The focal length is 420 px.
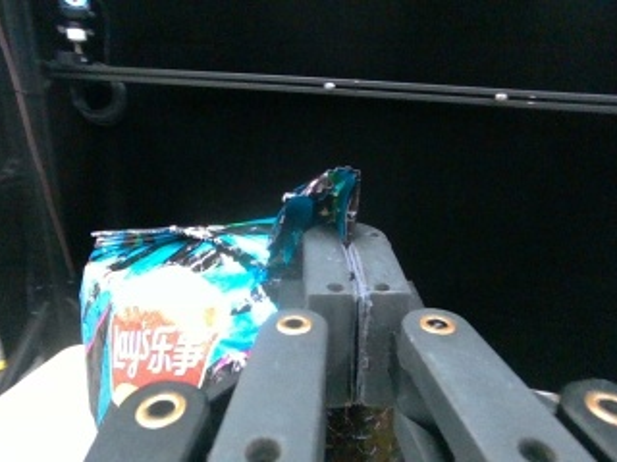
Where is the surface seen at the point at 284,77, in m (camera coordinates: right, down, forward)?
(-0.066, -0.414, 1.130)

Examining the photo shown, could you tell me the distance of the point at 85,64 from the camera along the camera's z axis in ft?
4.070

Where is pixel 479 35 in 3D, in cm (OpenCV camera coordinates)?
(43.3, -49.7, 106.5)

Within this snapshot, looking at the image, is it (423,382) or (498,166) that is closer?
(423,382)

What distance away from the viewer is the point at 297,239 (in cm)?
12.9

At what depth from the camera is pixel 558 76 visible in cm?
105.6

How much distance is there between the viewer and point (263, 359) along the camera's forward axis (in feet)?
0.212

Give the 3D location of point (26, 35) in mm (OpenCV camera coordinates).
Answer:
(-774, -536, 1123)

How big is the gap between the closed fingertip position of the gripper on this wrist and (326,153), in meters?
1.138

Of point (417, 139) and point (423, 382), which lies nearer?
point (423, 382)

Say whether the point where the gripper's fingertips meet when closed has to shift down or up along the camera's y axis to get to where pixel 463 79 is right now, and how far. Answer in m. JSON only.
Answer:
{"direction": "up", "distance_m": 0.405}

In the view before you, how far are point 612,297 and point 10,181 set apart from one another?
5.665ft

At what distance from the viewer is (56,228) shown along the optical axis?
131.3 cm

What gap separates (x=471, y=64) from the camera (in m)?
1.089

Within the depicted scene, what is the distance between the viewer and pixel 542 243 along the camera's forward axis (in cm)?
116.6

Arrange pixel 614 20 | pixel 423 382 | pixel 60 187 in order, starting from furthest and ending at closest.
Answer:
pixel 60 187
pixel 614 20
pixel 423 382

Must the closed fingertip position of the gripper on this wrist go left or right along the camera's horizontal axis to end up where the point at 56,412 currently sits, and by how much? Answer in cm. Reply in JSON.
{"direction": "left", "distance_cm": 29.7}

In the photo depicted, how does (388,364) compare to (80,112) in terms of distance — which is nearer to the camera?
(388,364)

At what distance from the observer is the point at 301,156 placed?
4.088 ft

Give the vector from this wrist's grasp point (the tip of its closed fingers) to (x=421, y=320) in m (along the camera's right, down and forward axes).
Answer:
(0.013, 0.009, -0.038)

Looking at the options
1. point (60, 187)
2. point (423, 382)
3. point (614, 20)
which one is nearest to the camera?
point (423, 382)

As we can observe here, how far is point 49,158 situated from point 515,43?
134.6 centimetres

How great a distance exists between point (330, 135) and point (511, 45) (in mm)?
512

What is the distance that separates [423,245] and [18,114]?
121.6 centimetres

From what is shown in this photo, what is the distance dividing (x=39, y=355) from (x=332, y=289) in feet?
5.296

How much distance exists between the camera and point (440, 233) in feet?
4.022

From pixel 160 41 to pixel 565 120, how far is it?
114.4 cm
